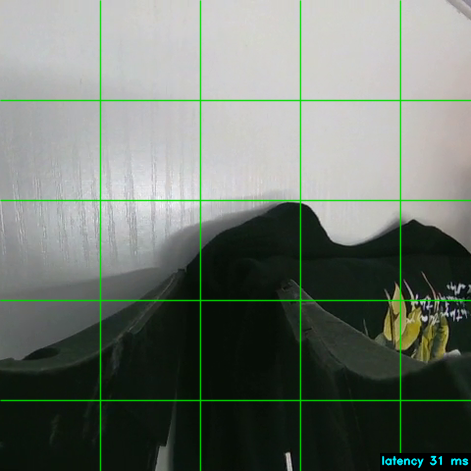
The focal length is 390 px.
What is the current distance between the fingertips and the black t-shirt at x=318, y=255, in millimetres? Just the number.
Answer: 65
